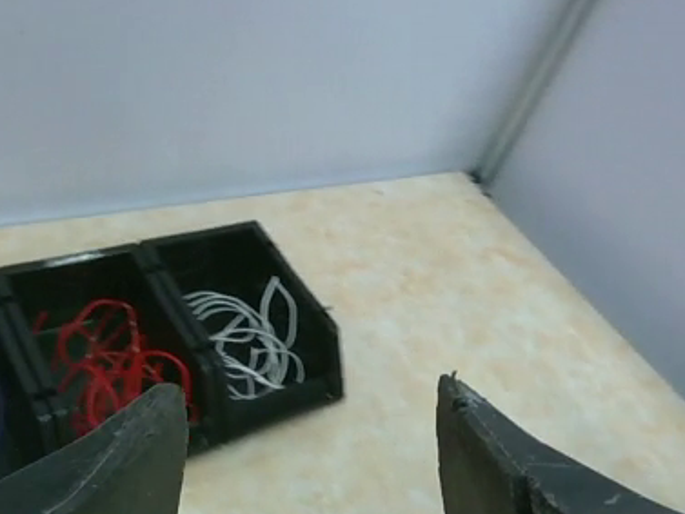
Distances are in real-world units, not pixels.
Pixel (382, 231) lies at a distance from pixel (593, 169) of about 298 mm.
The z-distance from the camera to pixel (382, 231) is 858 mm.
Pixel (89, 226) and pixel (158, 220) sit about 73 mm from each other.
Pixel (333, 106) lies at a distance from pixel (108, 471) of about 766 mm.
When pixel (89, 226) and pixel (593, 169) are compared by camera distance, the farther is pixel (593, 169).
Looking through the camera, pixel (108, 471) is about 91 mm away.
Of the two, pixel (540, 9) and pixel (158, 220), the one nearest the camera is pixel (158, 220).
From the lens, pixel (333, 106) is about 830 mm away.
